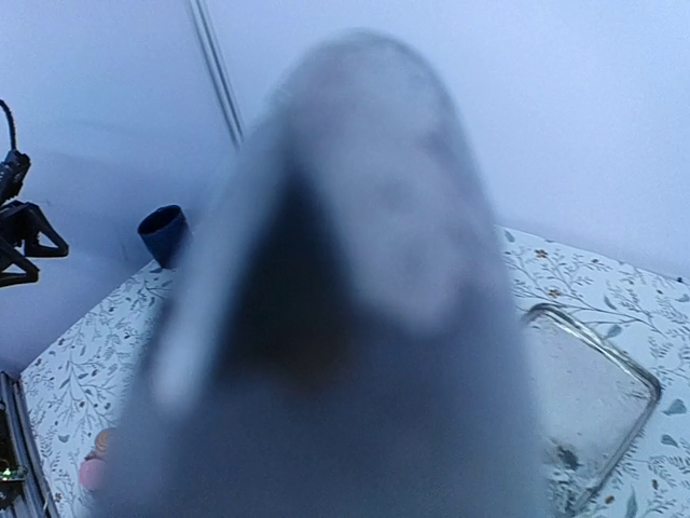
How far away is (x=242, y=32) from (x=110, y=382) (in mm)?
658

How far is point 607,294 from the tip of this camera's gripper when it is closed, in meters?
0.434

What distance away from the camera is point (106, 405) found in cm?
39.9

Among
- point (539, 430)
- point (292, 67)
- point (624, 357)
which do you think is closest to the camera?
point (539, 430)

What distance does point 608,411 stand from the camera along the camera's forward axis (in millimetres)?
274

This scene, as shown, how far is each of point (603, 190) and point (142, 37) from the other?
0.829 metres

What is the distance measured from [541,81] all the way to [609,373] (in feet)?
1.129

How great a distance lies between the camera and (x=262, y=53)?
61.5cm

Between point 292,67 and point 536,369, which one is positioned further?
point 292,67

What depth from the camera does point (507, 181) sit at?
488mm

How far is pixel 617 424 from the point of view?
0.261m

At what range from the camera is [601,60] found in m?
0.306

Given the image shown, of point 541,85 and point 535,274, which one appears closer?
point 541,85

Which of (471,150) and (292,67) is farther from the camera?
(292,67)

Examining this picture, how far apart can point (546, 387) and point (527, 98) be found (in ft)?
1.120

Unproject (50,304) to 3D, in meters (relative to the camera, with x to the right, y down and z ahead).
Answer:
(-0.576, 0.092, 0.548)

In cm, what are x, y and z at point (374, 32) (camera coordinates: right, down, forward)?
(4.0, -32.5, 46.5)

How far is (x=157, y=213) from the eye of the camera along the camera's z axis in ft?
2.024

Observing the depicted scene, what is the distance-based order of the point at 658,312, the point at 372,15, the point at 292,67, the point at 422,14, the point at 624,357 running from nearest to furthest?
the point at 624,357, the point at 658,312, the point at 422,14, the point at 372,15, the point at 292,67

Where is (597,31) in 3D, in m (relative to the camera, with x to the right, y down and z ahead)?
(0.278, -0.249, 0.287)

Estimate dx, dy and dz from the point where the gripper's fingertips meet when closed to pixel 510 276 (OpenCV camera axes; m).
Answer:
(0.209, -0.027, 0.347)

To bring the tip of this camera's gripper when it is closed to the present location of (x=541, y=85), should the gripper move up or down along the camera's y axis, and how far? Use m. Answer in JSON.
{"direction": "up", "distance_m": 0.262}

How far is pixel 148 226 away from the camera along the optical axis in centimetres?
60.5

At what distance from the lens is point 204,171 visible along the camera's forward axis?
0.769 metres

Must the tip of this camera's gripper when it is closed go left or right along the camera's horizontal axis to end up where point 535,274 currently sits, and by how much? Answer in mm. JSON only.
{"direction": "right", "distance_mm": 243}

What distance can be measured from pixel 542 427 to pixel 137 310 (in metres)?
0.597

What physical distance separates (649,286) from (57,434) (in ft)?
2.733
